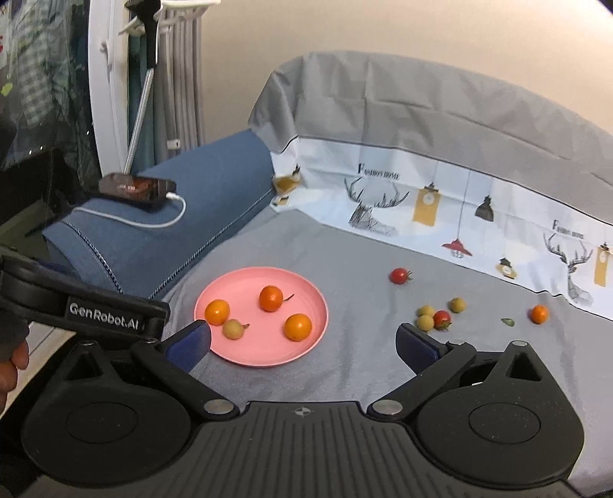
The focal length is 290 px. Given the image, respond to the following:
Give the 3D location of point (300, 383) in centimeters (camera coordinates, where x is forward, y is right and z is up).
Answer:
(34.7, -0.5, -16.4)

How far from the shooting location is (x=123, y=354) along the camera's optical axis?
0.080 metres

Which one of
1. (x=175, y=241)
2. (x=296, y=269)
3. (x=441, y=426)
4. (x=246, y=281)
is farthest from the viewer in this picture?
(x=296, y=269)

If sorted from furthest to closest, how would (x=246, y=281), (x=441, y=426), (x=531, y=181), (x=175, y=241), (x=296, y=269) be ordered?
(x=531, y=181), (x=296, y=269), (x=246, y=281), (x=175, y=241), (x=441, y=426)

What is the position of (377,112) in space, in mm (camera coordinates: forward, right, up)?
(670, 192, 378)

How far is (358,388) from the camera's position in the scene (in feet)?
1.125

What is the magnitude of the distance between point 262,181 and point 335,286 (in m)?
0.344

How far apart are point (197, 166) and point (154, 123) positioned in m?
0.481

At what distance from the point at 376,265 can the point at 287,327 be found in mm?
255

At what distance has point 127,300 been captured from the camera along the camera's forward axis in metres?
0.109

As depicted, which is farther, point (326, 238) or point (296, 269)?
point (326, 238)

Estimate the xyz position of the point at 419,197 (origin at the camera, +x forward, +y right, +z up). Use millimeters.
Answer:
(708, 305, 158)

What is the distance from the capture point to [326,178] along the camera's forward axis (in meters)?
0.789

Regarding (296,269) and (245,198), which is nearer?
(296,269)

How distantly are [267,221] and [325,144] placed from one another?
27.7 centimetres

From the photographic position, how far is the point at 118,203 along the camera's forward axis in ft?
1.239

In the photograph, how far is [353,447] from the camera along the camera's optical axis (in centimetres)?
4.5

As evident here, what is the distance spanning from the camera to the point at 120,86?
0.785 meters

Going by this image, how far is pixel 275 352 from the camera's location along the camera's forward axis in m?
0.381

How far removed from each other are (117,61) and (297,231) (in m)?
0.979

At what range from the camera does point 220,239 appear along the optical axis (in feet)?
1.876

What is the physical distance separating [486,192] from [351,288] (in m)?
0.484

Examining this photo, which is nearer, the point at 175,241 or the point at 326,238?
the point at 175,241
